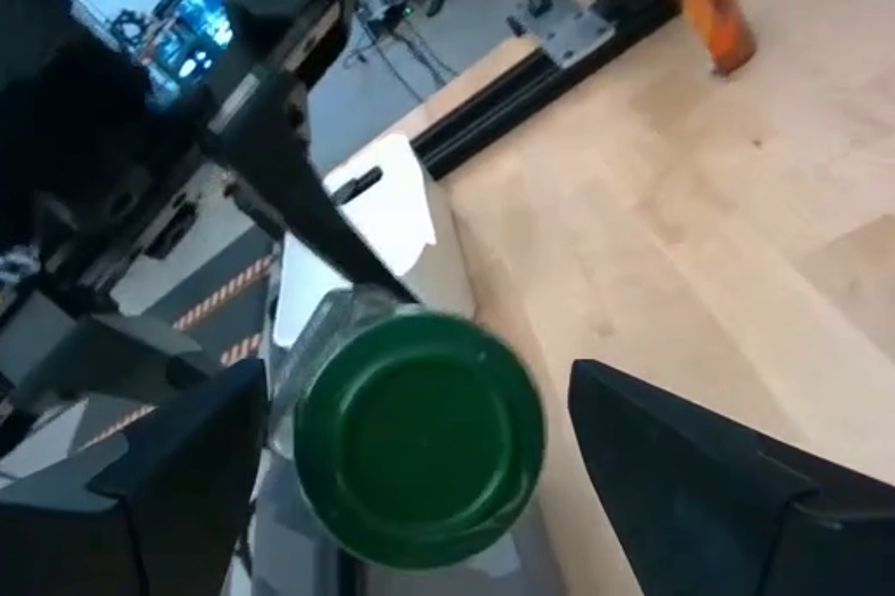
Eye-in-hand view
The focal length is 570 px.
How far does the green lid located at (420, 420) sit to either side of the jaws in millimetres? 2mm left
